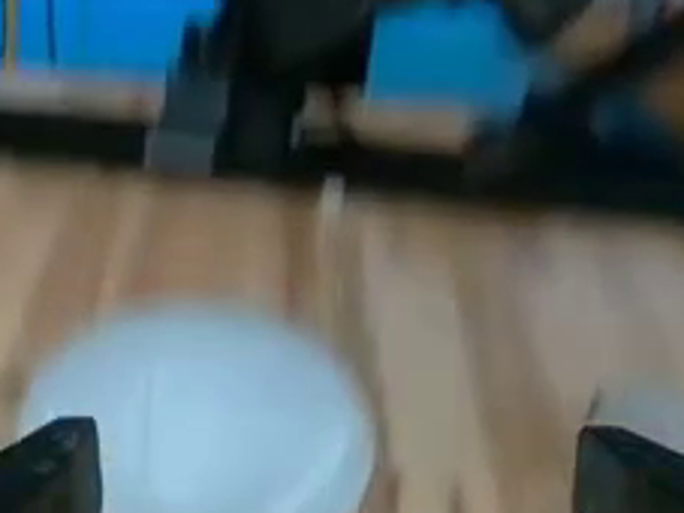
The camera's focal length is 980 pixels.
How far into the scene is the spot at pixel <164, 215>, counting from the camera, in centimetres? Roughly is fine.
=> 67 centimetres.
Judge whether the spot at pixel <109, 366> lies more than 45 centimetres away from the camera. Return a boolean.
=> False
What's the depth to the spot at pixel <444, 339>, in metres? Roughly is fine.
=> 0.58 metres.
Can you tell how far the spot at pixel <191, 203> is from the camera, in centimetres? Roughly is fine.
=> 69 centimetres.
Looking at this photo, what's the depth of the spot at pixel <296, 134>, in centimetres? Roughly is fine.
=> 74 centimetres.
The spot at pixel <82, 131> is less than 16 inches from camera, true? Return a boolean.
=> False
